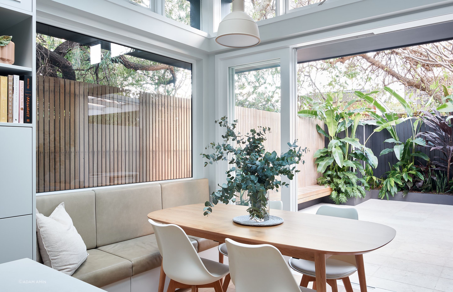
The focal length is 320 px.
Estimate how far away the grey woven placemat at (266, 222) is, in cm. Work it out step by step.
Endpoints: (232, 220), (283, 220)
True size ~ 36.4 cm
Size in pixels = 283 - 232 = 51 px
Depth = focal length * true size / size in pixels = 320 * 36.4 / 51 = 228.4 cm
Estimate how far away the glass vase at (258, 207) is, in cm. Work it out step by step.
Endpoints: (259, 191), (259, 222)
True size ~ 21.5 cm
Size in pixels = 222 - 191 = 31 px
Depth = focal length * true size / size in pixels = 320 * 21.5 / 31 = 221.9 cm
